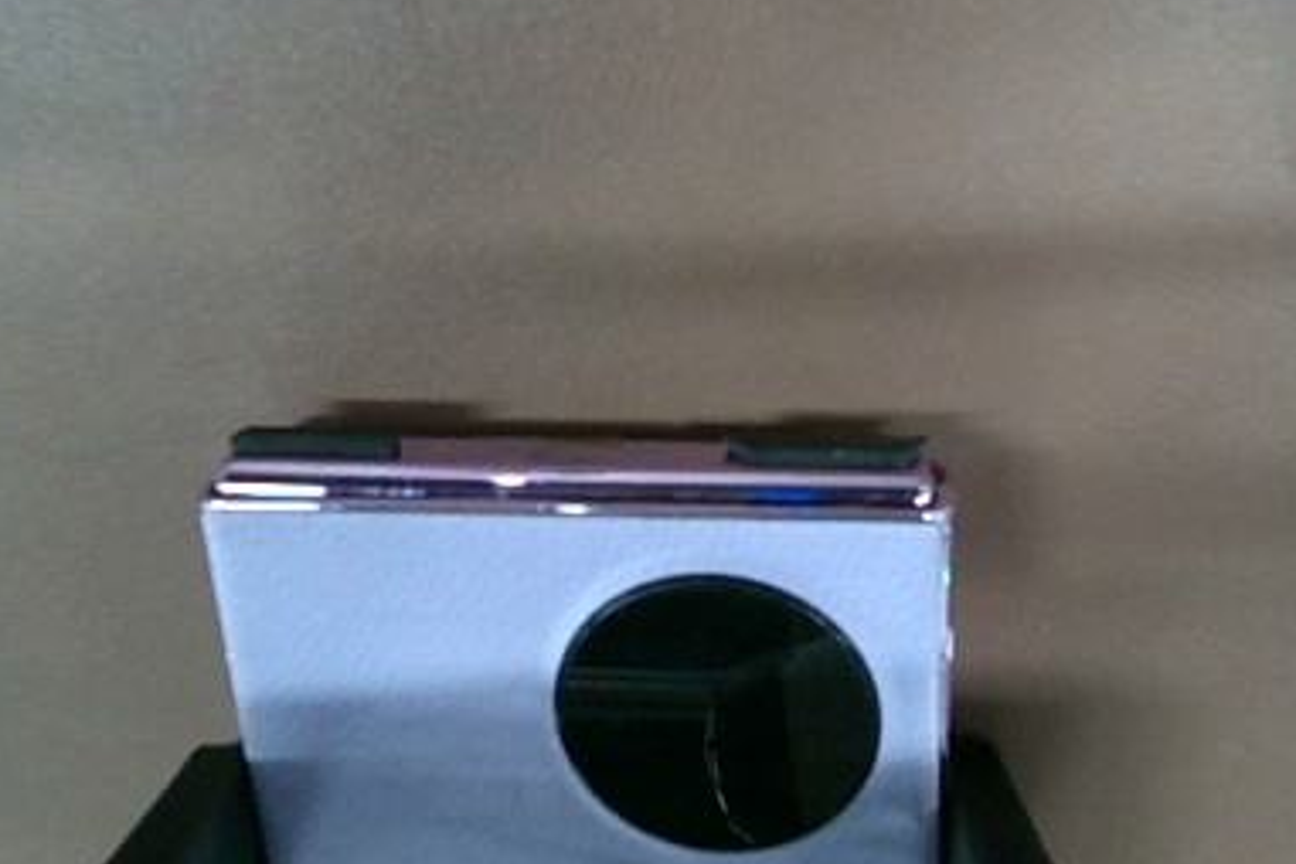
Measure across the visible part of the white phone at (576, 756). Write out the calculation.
Real span ≈ 7.2 cm
Opposite edges: (250, 756), (940, 756)
Span in pixels = 940 − 250 = 690 px
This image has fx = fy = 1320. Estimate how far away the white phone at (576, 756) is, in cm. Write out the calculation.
Distance = focal length × real span ÷ span in pixels = 1320 × 7.2 ÷ 690 = 13.8 cm
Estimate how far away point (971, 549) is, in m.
0.137
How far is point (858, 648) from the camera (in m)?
0.128
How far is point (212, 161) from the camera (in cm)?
13.3
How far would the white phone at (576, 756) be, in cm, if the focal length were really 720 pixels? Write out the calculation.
Distance = focal length × real span ÷ span in pixels = 720 × 7.2 ÷ 690 = 7.5 cm
